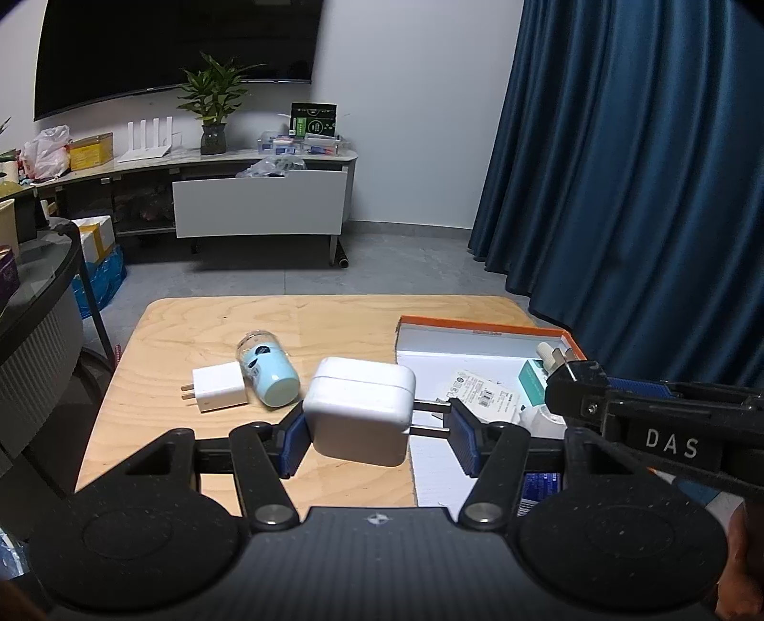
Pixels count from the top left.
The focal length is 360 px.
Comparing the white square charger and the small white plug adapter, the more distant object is the small white plug adapter.
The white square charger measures 1.5 inches across.
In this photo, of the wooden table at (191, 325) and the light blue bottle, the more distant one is the wooden table.
